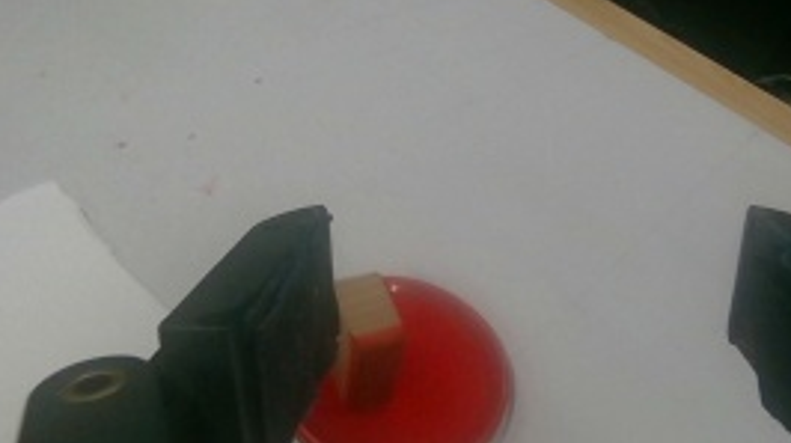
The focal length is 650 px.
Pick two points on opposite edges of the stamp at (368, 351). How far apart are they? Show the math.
Physical size ≈ 4.2 cm
Edge pixels: (366, 409), (371, 275)
Size in the image = √((371 − 366)² + (409 − 275)²) = 134 px
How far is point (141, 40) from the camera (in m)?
0.322
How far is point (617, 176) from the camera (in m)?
0.337
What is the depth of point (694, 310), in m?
0.281
